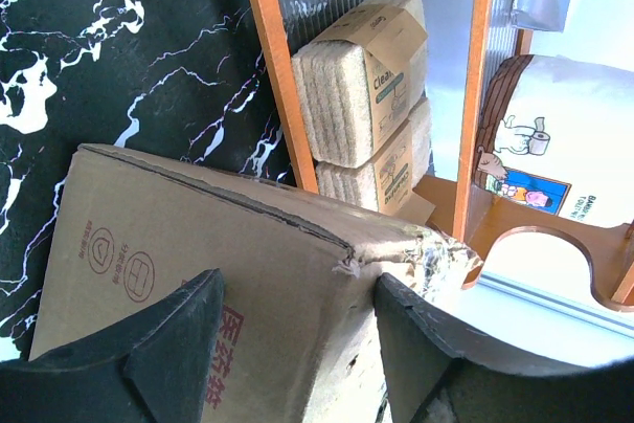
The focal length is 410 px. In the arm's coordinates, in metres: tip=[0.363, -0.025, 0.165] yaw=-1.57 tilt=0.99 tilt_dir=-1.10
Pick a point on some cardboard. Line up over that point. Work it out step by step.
Cardboard: at (390, 37)
Spot straight below the gripper: (295, 277)
Error right in the image ≈ 0.225 m
Error up in the image ≈ 0.071 m
Image right, in the arm's axes = (cos(yaw), sin(yaw)) = (cos(-1.57), sin(-1.57)) = (0.001, -1.000)
Image up, in the arm's axes = (-sin(yaw), cos(yaw)) = (1.000, 0.001)
Move = error right × image right + error up × image up = 0.225 × (0.001, -1.000) + 0.071 × (1.000, 0.001) = (0.071, -0.225) m
Goal = tip + move = (0.363, -0.025) + (0.071, -0.225) = (0.434, -0.250) m
Distance to move = √(0.071² + (-0.225)²) = 0.236 m
Lined up before the move (within 0.02 m)? 0.236 ≥ 0.02, so no
